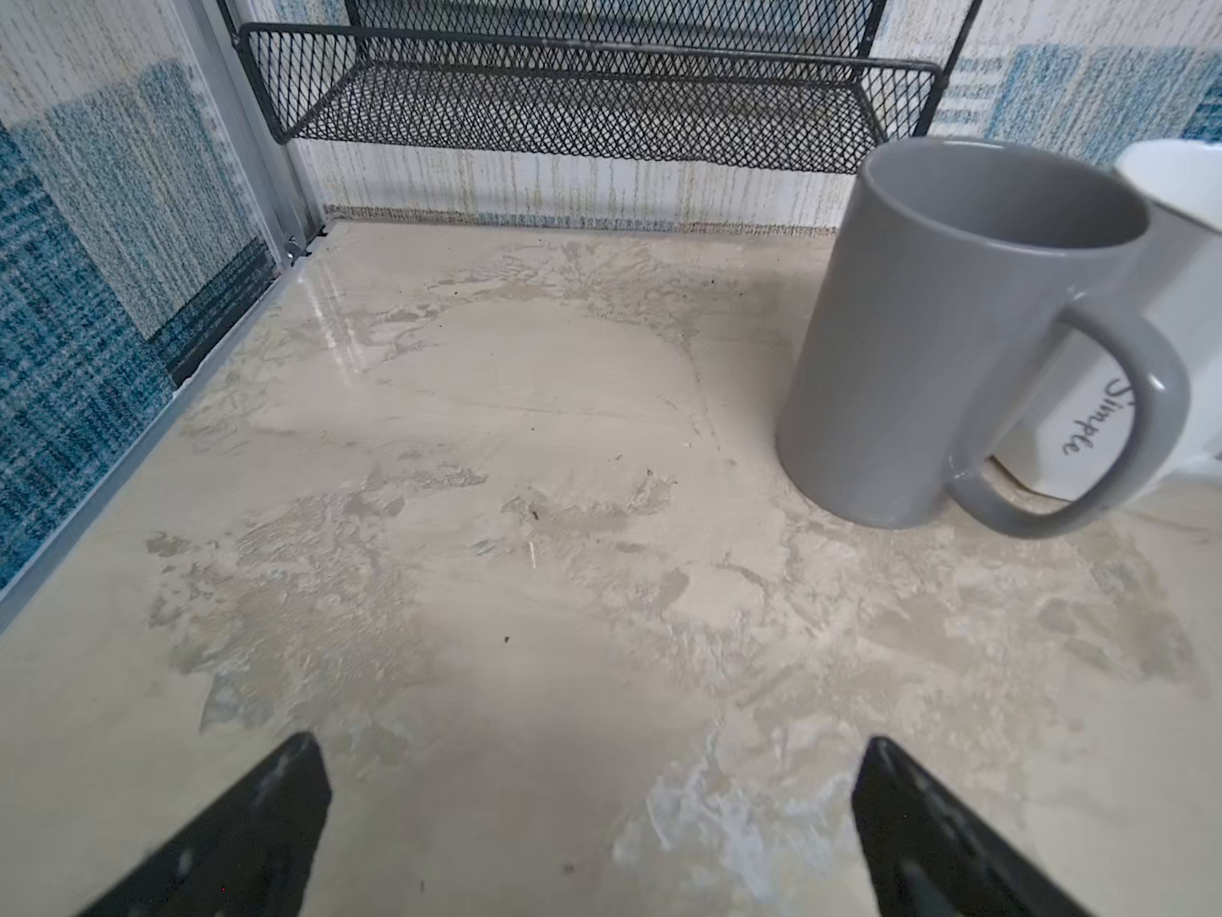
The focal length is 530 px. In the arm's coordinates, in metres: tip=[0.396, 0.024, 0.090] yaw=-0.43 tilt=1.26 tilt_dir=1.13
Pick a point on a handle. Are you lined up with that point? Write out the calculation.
Handle: at (1127, 336)
Spot straight below the gripper: (600, 860)
Error right in the picture ~ 0.133 m
Error up in the picture ~ 0.083 m
Picture right, in the arm's axes = (cos(yaw), sin(yaw)) = (cos(-0.43), sin(-0.43)) = (0.909, -0.417)
Picture up, in the arm's axes = (-sin(yaw), cos(yaw)) = (0.417, 0.909)
Move = error right * picture right + error up * picture up = 0.133 * (0.909, -0.417) + 0.083 * (0.417, 0.909) = (0.156, 0.020) m
New position = tip + move = (0.396, 0.024) + (0.156, 0.020) = (0.552, 0.044) m
Length of the move = sqrt(0.156**2 + 0.020**2) = 0.157 m
Lined up (within 0.02 m)? 0.157 >= 0.02, so no
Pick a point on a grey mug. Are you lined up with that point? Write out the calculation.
Grey mug: at (1005, 220)
Spot straight below the gripper: (600, 860)
Error right in the picture ~ 0.147 m
Error up in the picture ~ 0.160 m
Picture right, in the arm's axes = (cos(yaw), sin(yaw)) = (cos(-0.43), sin(-0.43)) = (0.909, -0.417)
Picture up, in the arm's axes = (-sin(yaw), cos(yaw)) = (0.417, 0.909)
Move = error right * picture right + error up * picture up = 0.147 * (0.909, -0.417) + 0.160 * (0.417, 0.909) = (0.200, 0.084) m
New position = tip + move = (0.396, 0.024) + (0.200, 0.084) = (0.596, 0.108) m
Length of the move = sqrt(0.200**2 + 0.084**2) = 0.217 m
Lined up (within 0.02 m)? 0.217 >= 0.02, so no
